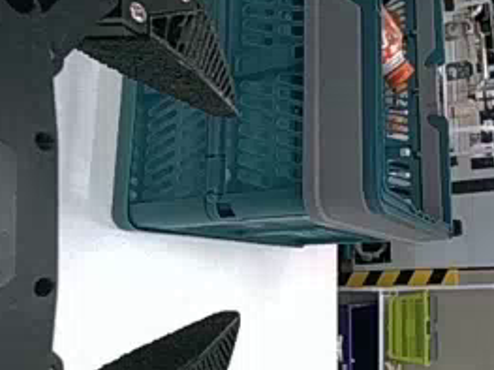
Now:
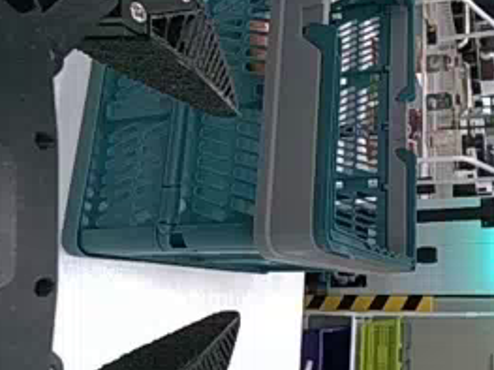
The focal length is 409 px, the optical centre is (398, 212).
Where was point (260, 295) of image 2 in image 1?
[295, 270]
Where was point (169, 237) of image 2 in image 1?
[217, 207]
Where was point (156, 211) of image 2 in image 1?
[202, 181]
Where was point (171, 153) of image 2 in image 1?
[213, 122]
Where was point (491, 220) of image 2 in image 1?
out of view
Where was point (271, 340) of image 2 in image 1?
[310, 313]
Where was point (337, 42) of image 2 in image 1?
out of view
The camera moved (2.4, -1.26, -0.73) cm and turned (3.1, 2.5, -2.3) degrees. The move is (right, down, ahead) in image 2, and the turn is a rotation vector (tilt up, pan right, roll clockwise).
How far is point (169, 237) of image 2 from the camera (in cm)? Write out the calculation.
Same point in image 1: (217, 207)
Lens distortion: small
Corrected for the turn = (217, 207) rotated by (-3.1, -2.5, 2.3) degrees = (195, 221)
Shift in x = 195 − 169 = 26 px
Pixels from centre = 195 − 398 = -203 px
Depth = (focal length × move right − pixels from centre × move ahead) / shift = (409 × 2.4 − (-203) × (-0.73)) / 26 = (981.6 − 148.19) / 26 = 833.41 / 26 = 32.1 cm
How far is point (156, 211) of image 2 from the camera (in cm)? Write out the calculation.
Same point in image 1: (202, 181)
Lens distortion: small
Corrected for the turn = (202, 181) rotated by (-3.1, -2.5, 2.3) degrees = (181, 194)
Shift in x = 181 − 156 = 25 px
Pixels from centre = 181 − 398 = -217 px
Depth = (focal length × move right − pixels from centre × move ahead) / shift = (409 × 2.4 − (-217) × (-0.73)) / 25 = (981.6 − 158.41) / 25 = 823.19 / 25 = 32.9 cm
